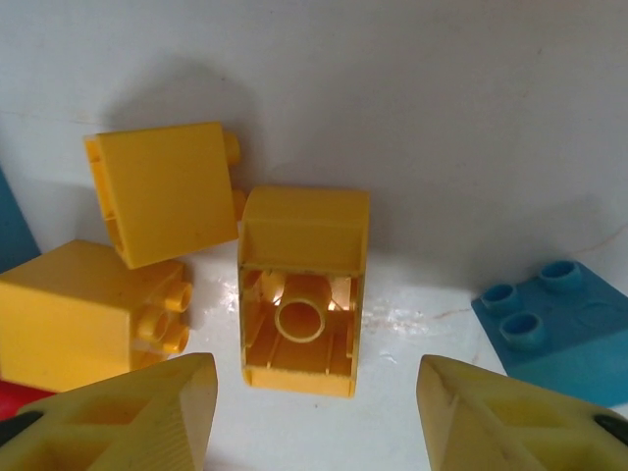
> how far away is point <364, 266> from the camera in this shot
Roughly 9.4 centimetres
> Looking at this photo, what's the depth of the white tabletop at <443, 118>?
Roughly 10.1 centimetres
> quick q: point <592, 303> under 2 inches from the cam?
No
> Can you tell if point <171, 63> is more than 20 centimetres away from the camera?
No
